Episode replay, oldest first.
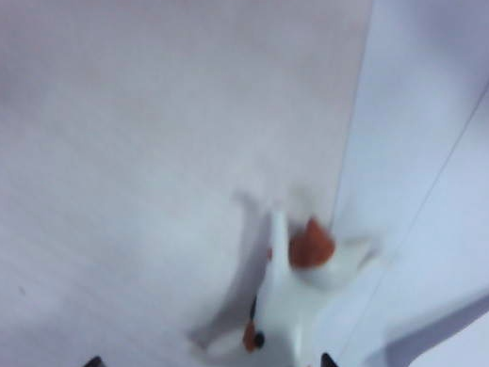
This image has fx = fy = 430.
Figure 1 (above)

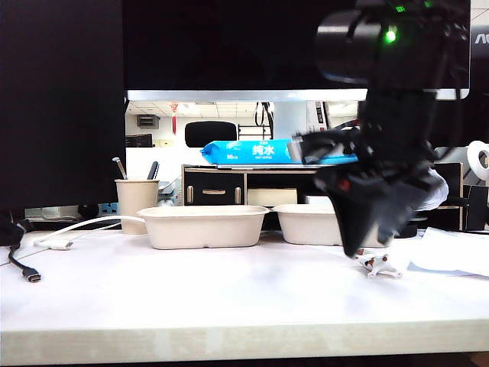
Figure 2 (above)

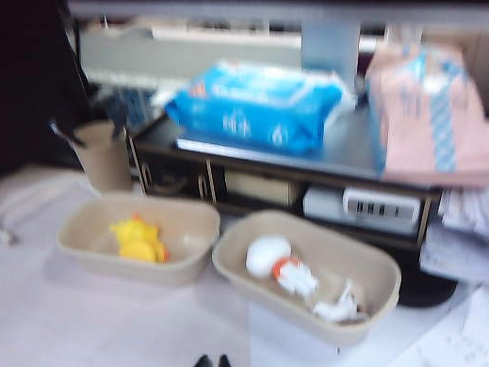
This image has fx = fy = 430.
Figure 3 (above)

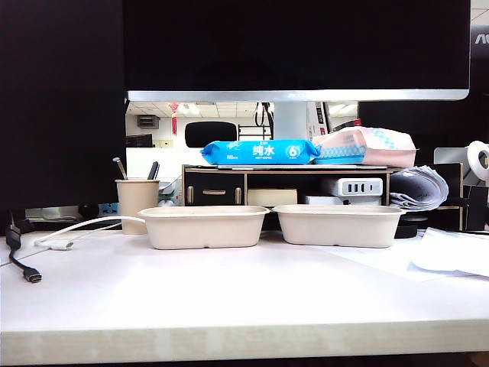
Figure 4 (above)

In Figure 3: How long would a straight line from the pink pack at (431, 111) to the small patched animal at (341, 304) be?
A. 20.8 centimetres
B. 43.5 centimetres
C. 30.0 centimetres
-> A
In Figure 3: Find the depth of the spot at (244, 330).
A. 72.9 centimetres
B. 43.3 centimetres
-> B
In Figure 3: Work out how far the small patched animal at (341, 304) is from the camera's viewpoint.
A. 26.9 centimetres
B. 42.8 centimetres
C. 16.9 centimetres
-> B
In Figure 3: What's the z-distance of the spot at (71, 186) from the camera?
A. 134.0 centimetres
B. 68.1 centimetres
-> B
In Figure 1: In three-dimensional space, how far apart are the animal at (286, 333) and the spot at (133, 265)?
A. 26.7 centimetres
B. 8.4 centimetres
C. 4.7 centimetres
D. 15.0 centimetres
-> C
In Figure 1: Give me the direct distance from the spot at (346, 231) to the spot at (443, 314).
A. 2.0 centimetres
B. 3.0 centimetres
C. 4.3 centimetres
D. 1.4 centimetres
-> C
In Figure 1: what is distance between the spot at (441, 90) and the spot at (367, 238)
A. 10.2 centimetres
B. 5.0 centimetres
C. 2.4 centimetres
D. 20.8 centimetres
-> B
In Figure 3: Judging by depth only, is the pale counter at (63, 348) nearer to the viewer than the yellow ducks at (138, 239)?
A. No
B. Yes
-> B
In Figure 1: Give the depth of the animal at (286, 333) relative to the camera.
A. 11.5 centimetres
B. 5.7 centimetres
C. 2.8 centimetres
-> A
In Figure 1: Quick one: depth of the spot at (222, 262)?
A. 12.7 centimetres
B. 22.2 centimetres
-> A
